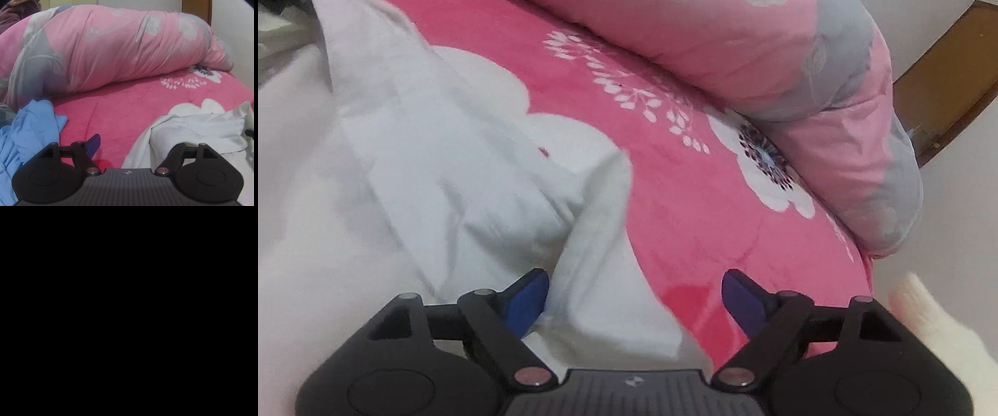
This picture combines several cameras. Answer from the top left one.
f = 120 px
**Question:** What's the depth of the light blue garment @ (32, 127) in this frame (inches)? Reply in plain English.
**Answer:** The range from the camera to the light blue garment @ (32, 127) is 6.3 inches.

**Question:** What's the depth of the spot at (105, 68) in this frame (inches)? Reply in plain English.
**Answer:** The range from the camera to the spot at (105, 68) is 10.1 inches.

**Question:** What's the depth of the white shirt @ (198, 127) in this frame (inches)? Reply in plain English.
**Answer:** The range from the camera to the white shirt @ (198, 127) is 6.7 inches.

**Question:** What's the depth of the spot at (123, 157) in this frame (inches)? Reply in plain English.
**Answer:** The range from the camera to the spot at (123, 157) is 6.8 inches.

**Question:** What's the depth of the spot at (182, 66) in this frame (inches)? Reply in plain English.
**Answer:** The range from the camera to the spot at (182, 66) is 15.0 inches.

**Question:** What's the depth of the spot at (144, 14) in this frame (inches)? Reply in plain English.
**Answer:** The range from the camera to the spot at (144, 14) is 11.2 inches.

